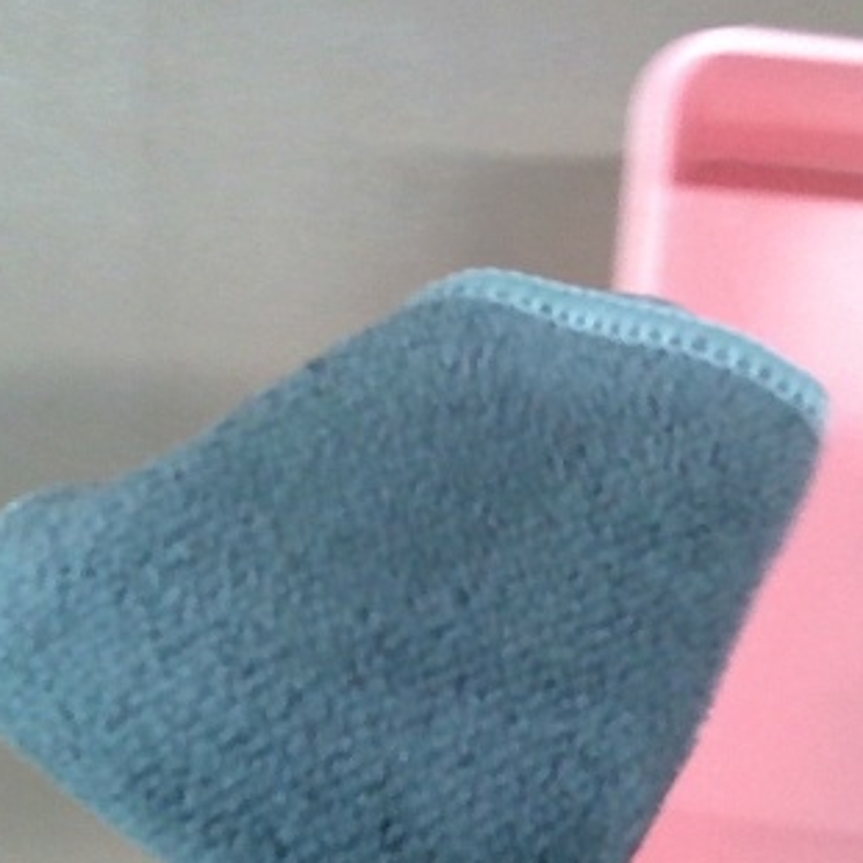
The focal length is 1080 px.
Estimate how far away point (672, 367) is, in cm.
13.3
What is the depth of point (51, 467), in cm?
31.2
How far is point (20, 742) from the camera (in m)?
0.114
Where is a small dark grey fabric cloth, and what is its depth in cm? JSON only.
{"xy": [378, 653], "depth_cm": 11.3}
